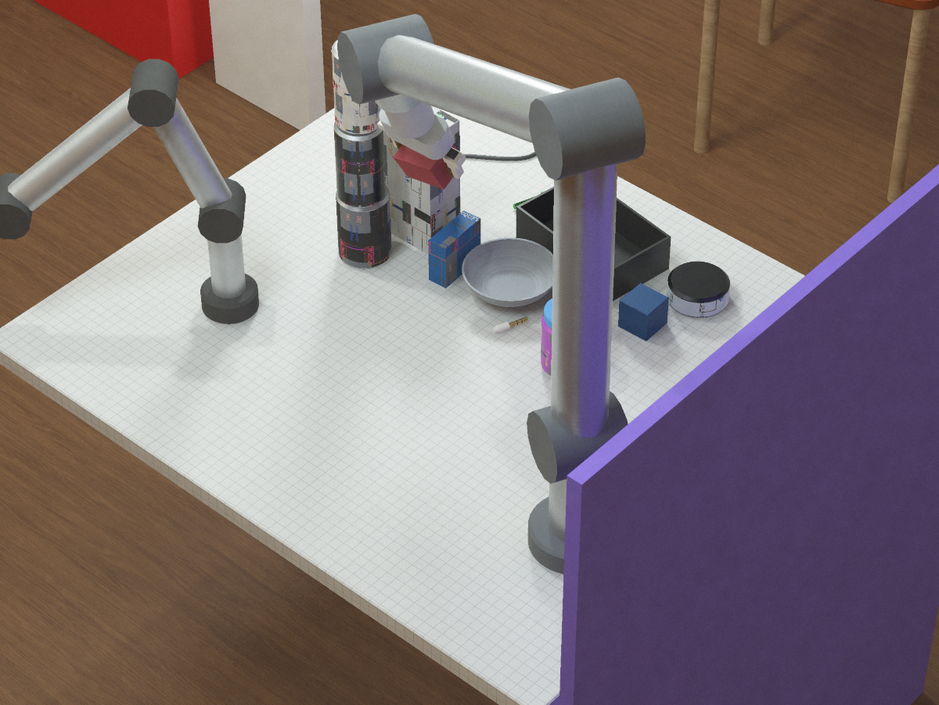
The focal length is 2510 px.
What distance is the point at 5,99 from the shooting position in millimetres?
4900

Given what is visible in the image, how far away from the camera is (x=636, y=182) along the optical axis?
185.20 inches

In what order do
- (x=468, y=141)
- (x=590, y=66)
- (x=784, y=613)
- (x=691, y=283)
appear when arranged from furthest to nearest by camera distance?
(x=590, y=66) > (x=468, y=141) > (x=691, y=283) > (x=784, y=613)

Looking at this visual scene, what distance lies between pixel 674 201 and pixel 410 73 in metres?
1.79

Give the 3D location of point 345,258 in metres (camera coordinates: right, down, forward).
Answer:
(-0.172, -0.131, 3.483)

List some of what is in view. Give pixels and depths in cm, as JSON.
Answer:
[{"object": "can", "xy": [359, 168], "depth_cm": 336.0}, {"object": "plug", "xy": [508, 325], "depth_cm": 338.5}]

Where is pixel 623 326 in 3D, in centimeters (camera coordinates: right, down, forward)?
(20.7, -3.5, 339.0)

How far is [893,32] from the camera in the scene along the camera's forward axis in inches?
199.06

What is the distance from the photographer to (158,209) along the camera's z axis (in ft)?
15.26

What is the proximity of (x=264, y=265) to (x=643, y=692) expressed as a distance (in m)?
0.89

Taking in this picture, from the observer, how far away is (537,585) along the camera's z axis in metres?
3.05

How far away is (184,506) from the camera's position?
409.1 cm

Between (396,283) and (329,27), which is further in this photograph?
(329,27)

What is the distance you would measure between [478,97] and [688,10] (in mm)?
2388

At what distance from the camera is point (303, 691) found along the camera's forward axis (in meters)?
3.81

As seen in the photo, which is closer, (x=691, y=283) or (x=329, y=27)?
(x=691, y=283)

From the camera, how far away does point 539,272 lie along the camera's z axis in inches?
136.38

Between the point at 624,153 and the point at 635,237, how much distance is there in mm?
848
